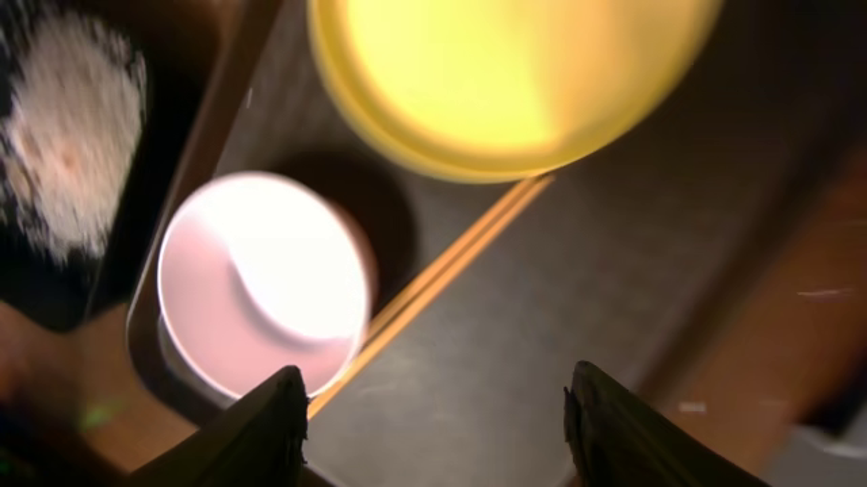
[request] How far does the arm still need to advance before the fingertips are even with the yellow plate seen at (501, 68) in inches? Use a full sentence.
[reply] The axial distance from the jaws to the yellow plate seen at (501, 68) is 6.8 in.
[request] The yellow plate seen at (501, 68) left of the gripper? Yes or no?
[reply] No
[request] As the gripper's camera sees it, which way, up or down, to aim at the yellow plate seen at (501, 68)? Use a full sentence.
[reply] In image space, the end effector points at the yellow plate seen at (501, 68) after moving up.
